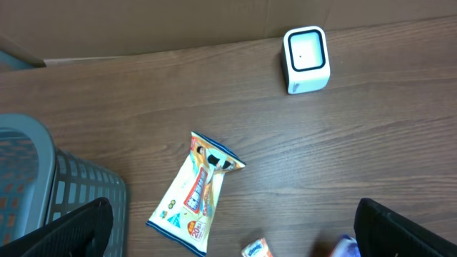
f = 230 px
how much distance between gripper fingers and the grey plastic basket near (51, 182)
[cm]
24.6cm

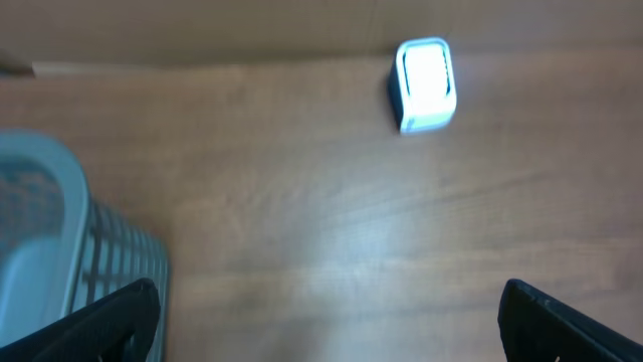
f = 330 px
how much distance between gripper fingers and the grey slotted plastic basket near (74, 252)
[cm]
21.7cm

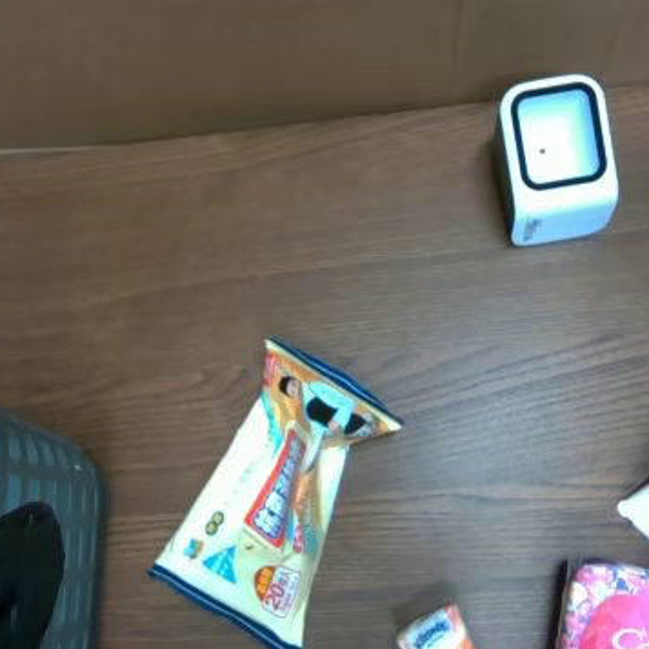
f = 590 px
how much distance between gripper fingers and the yellow snack bag near (239, 557)
[cm]
40.4cm

